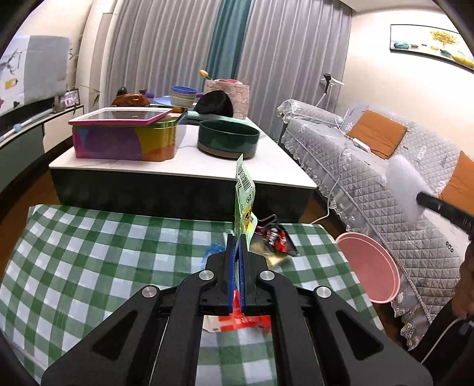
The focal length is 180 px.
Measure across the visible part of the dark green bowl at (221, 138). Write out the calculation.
Real size ≈ 13.1 cm
Edges: (198, 135), (256, 143)
Size in the image = √((256 − 198)² + (143 − 135)²) = 59 px
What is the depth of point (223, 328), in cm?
19.0
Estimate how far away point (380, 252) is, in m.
0.424
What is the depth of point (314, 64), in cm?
174.3
